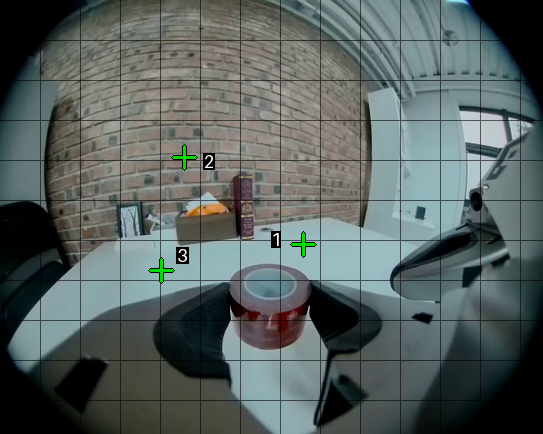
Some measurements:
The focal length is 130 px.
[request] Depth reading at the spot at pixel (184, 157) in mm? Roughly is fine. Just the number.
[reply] 375
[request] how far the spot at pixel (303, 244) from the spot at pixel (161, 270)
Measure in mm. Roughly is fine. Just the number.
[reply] 396
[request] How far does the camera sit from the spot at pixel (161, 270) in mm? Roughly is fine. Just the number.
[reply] 229
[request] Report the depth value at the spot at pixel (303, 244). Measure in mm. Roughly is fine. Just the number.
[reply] 401
